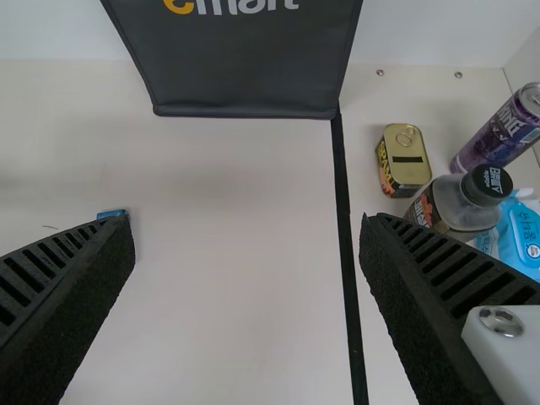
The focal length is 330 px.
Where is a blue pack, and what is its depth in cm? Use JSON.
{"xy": [525, 237], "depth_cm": 37.4}
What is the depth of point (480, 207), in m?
0.331
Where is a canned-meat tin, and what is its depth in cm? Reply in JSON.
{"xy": [404, 160], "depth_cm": 46.5}
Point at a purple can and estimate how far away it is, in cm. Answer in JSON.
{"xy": [501, 132], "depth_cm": 40.9}
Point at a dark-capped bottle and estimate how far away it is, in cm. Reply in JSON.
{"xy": [464, 207], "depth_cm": 34.1}
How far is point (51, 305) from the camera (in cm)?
7.0
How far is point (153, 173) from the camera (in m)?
0.498
